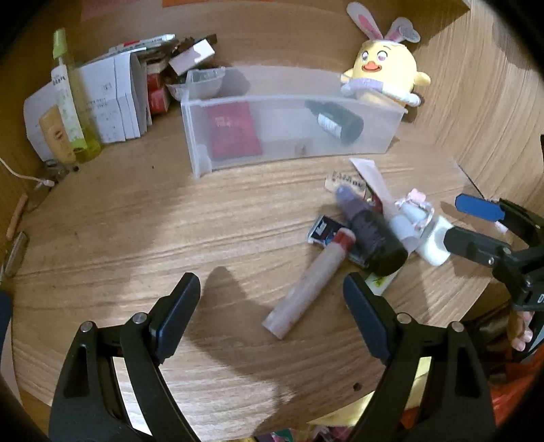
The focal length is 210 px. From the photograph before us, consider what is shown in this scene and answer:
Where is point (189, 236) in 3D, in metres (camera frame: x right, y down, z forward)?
(-0.063, 0.012, 0.151)

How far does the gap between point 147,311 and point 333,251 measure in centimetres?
12.8

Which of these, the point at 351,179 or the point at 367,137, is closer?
the point at 351,179

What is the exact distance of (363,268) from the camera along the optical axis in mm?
141

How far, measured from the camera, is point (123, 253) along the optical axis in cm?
13.4

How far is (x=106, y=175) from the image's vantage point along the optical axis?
19.1 cm

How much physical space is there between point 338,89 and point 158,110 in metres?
0.310

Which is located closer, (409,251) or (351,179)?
(409,251)

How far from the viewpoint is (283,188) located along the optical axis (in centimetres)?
19.1

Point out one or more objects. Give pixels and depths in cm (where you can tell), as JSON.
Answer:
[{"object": "dark purple bottle", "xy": [371, 231], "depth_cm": 12.3}, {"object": "pink tube", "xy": [308, 289], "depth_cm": 11.5}, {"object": "red box", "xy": [234, 134], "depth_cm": 17.2}, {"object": "green spray bottle", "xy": [71, 101]}, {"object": "clear plastic bin", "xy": [380, 139]}]

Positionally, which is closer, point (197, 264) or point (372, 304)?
point (372, 304)

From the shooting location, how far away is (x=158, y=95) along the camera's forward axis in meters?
0.250

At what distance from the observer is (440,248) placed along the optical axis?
0.123 m

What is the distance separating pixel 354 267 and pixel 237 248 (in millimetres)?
87

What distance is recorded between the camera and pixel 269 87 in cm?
27.9

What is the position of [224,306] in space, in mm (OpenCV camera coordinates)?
(-30, 54, 120)

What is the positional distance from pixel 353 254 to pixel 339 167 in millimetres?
116

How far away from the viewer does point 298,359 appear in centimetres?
10.2
